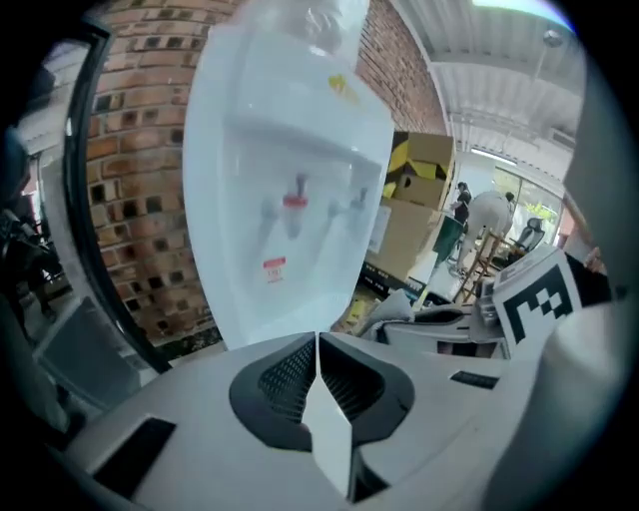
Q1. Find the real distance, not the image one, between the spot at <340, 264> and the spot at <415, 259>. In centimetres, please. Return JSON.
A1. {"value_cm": 23.3}

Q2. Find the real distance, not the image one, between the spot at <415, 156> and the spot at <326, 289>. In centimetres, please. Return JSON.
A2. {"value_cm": 43.8}

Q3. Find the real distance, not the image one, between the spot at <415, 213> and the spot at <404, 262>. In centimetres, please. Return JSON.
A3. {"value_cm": 14.3}

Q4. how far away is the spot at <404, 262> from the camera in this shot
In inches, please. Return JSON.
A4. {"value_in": 15.7}

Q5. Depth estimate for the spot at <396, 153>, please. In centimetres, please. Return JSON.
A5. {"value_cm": 37.3}

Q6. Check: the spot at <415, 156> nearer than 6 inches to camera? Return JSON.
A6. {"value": false}

